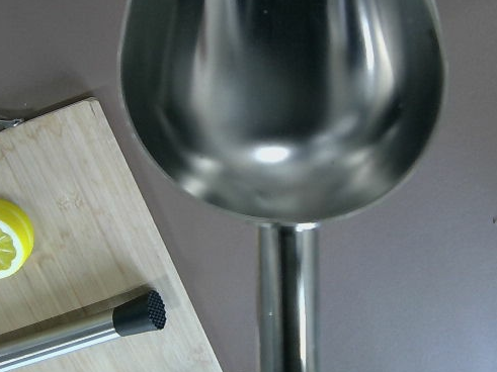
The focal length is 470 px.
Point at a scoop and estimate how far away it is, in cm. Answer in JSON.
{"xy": [281, 59], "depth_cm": 13.9}
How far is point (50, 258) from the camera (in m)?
0.40
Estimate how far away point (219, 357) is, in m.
0.44
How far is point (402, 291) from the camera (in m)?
0.41
